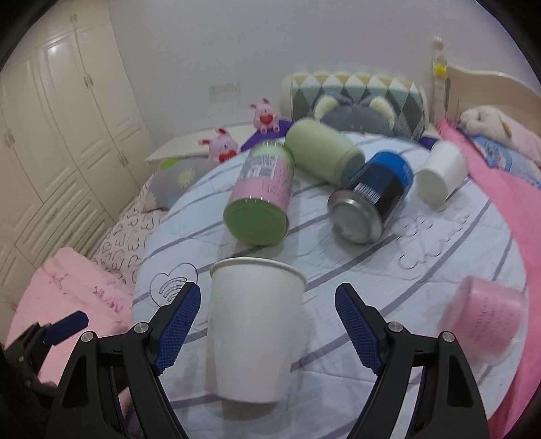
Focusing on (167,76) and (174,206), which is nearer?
(174,206)

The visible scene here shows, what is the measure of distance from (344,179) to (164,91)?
170.7cm

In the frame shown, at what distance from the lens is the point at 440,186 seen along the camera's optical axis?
191 millimetres

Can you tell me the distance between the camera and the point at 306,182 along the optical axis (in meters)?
0.295

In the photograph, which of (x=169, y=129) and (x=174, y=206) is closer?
(x=174, y=206)

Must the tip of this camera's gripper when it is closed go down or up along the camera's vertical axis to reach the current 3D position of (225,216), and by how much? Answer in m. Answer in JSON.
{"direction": "up", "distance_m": 0.052}

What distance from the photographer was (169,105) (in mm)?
1340

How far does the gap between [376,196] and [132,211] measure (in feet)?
4.776

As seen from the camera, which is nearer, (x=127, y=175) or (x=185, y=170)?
(x=185, y=170)

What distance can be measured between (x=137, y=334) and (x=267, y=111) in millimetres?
926

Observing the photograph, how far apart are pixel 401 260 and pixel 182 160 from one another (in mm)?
1228

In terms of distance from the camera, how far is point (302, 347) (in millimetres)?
146

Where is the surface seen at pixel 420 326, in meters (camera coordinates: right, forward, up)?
(0.133, 0.130, -0.082)

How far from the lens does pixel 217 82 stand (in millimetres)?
1104

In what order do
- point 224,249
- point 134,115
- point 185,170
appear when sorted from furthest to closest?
1. point 134,115
2. point 185,170
3. point 224,249

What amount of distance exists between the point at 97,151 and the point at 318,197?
5.957 ft

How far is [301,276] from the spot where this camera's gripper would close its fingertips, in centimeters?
2.5

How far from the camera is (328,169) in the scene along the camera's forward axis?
25.5 cm

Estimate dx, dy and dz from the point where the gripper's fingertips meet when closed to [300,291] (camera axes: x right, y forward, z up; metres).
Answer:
(0.022, 0.008, -0.005)

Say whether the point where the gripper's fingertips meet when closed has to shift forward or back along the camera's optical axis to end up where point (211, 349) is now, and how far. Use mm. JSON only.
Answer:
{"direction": "back", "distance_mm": 18}

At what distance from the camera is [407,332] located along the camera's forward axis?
65mm

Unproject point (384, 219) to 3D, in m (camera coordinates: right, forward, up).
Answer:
(0.108, 0.170, 0.011)

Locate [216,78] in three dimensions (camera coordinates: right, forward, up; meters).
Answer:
(-0.336, 1.081, 1.012)

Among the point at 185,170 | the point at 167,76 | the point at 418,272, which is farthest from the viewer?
the point at 167,76

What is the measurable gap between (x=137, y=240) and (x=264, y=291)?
1.105 m

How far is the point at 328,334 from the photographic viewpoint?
0.150 meters

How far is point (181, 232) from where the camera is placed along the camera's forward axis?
0.267 meters
